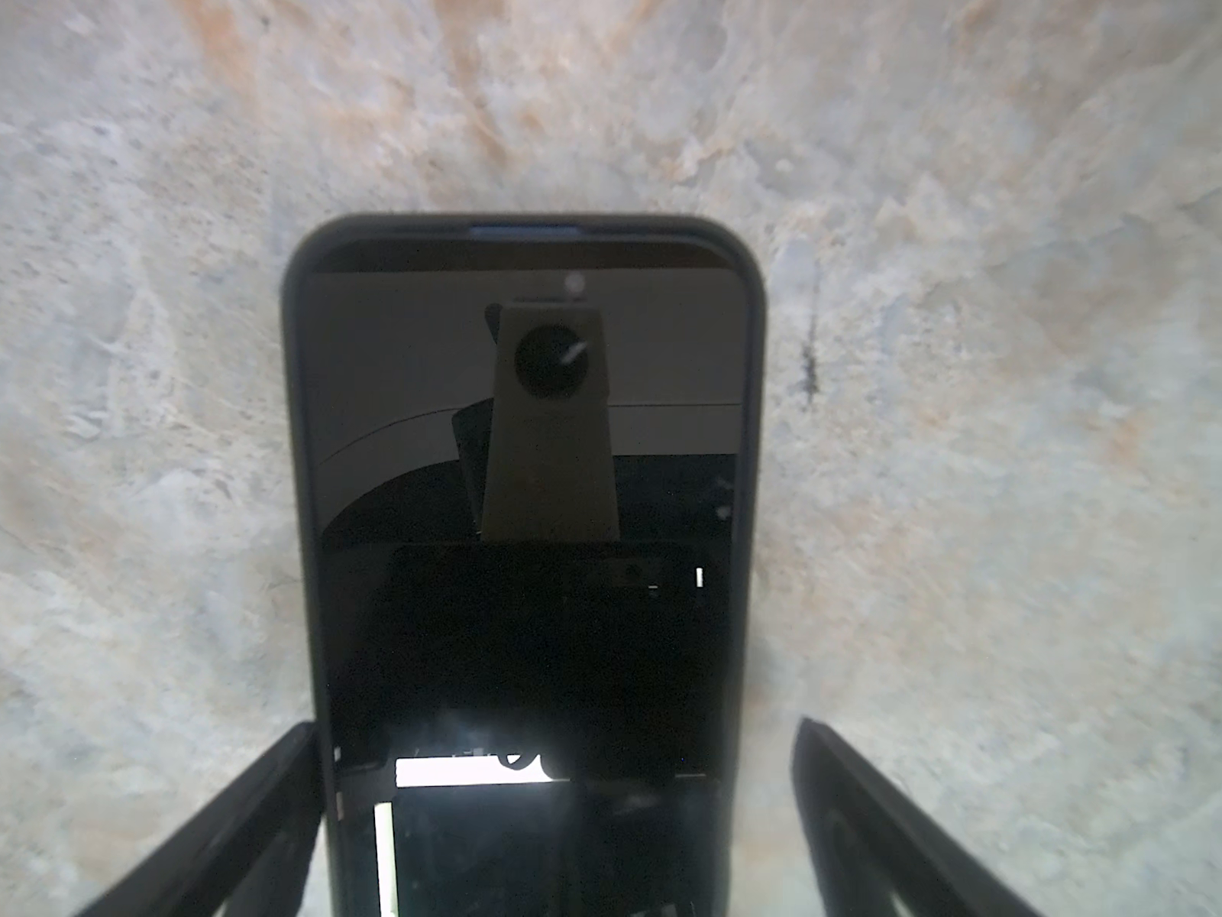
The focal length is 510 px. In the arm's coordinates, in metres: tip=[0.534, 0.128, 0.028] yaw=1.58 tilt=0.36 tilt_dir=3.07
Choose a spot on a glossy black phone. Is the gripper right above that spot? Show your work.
Glossy black phone: pixel (454, 647)
Where the gripper would land: (555, 753)
Offset right in the picture ~ -0.018 m
Offset up in the picture ~ 0.020 m
Picture right, in the arm's axes = (cos(yaw), sin(yaw)) = (cos(1.58), sin(1.58)) = (-0.009, 1.000)
Picture up, in the arm's axes = (-sin(yaw), cos(yaw)) = (-1.000, -0.009)
Move = offset right * picture right + offset up * picture up = -0.018 * (-0.009, 1.000) + 0.020 * (-1.000, -0.009) = (-0.020, -0.018) m
New position = tip + move = (0.534, 0.128) + (-0.020, -0.018) = (0.514, 0.110) m
Length of the move = sqrt((-0.020)**2 + (-0.018)**2) = 0.027 m
Lined up (within 0.02 m)? 0.027 >= 0.02, so no
